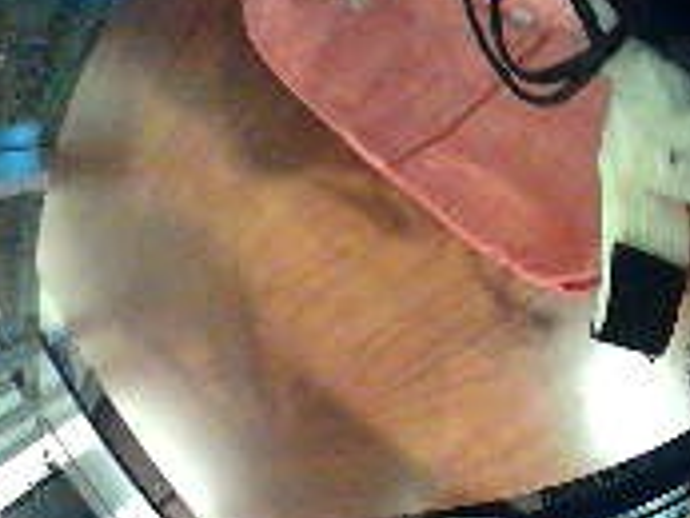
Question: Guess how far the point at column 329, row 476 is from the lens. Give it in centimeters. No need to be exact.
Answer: Its depth is about 23cm.

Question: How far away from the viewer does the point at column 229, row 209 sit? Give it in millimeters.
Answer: The camera is 227mm from the point at column 229, row 209.

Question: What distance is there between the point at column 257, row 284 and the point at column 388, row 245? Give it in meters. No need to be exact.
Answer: It comes to 0.10m.

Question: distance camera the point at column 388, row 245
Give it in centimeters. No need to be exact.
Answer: 19cm from the camera.

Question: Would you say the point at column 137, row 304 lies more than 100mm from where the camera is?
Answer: yep

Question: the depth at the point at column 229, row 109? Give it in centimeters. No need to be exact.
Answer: About 22cm.

